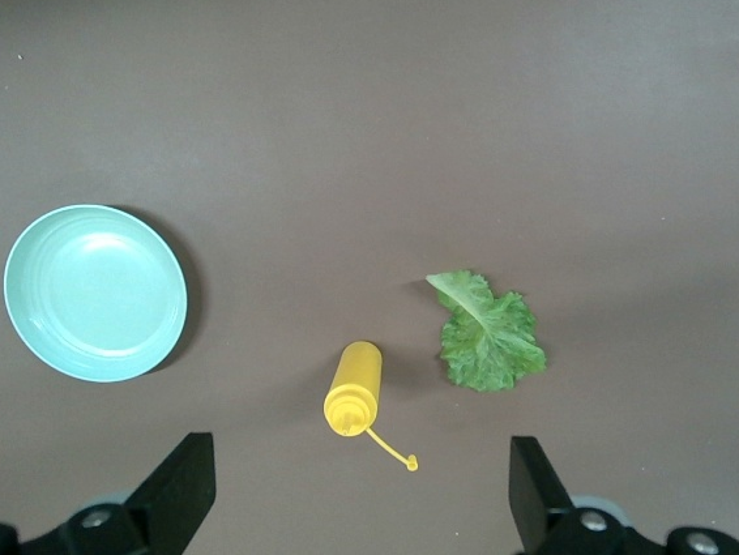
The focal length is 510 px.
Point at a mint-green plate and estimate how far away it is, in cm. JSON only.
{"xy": [97, 295], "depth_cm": 56.7}
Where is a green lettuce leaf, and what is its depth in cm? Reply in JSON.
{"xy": [488, 340], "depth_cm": 56.2}
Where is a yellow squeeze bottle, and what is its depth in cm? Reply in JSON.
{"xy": [351, 402], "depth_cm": 43.9}
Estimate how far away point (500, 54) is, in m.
0.533
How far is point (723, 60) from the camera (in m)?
0.534
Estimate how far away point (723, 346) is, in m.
0.586
